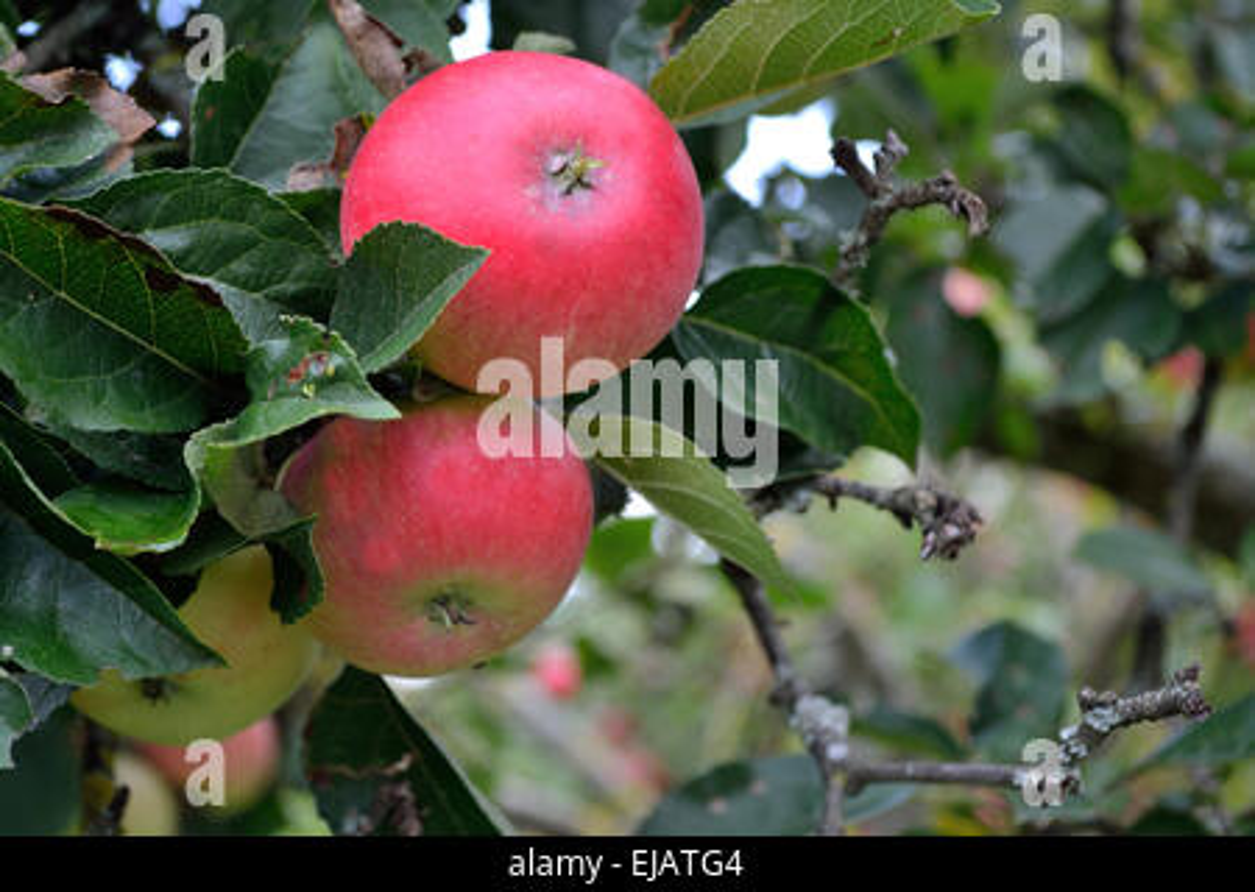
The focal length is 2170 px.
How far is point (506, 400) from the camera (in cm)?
46.4
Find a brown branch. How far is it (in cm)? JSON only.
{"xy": [974, 773], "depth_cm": 50.9}
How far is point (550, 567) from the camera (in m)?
0.47
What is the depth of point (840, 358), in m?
0.51
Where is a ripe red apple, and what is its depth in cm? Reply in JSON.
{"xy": [536, 210], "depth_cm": 43.7}
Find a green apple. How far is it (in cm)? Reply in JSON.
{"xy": [213, 687], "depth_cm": 50.8}
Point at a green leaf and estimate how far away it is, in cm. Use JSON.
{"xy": [227, 241], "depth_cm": 44.6}
